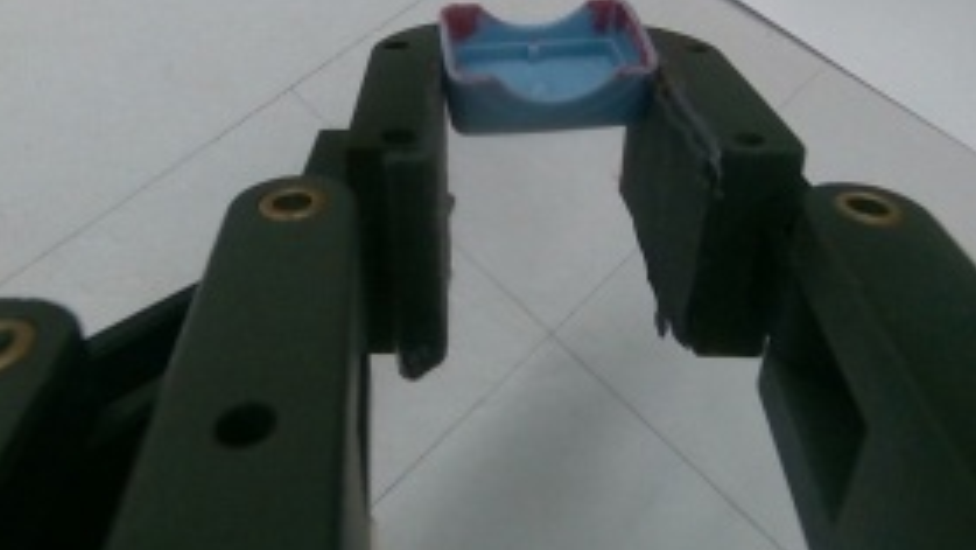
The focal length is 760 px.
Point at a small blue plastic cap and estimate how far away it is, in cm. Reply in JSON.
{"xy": [547, 71], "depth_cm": 8.7}
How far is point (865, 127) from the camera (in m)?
0.18
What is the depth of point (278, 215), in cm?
7.2
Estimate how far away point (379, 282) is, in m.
0.08
